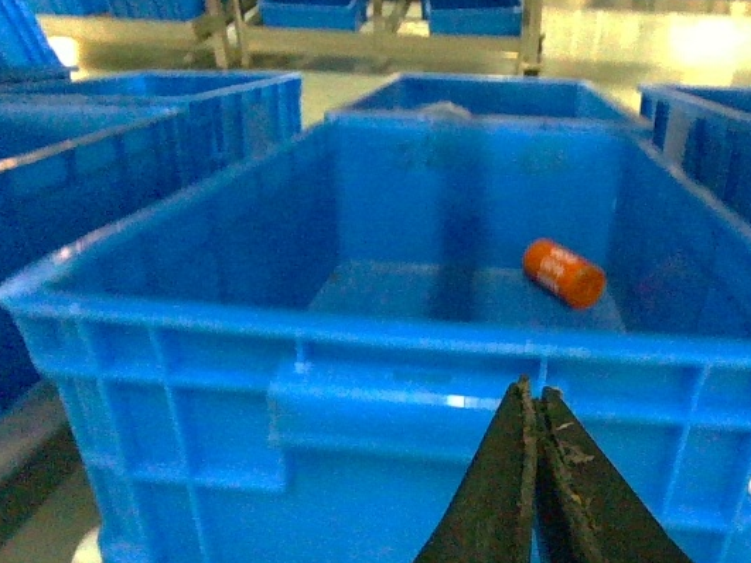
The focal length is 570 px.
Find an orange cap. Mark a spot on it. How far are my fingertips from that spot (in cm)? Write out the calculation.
Where the fingertips would meet: at (509, 395), depth ≈ 10.1 cm
Orange cap: at (563, 273), depth ≈ 54.5 cm
Forward = object depth - fingertip depth = 54.5 - 10.1 = 44.4 cm
Right of the fingertips ≈ 9.1 cm
Down from the fingertips ≈ -1.7 cm
Distance = √(forward² + right² + down²) = √(44.4² + 9.1² + (-1.7)²) = 45.4 cm
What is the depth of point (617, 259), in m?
0.559
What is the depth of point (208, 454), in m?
0.225
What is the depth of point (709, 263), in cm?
33.5
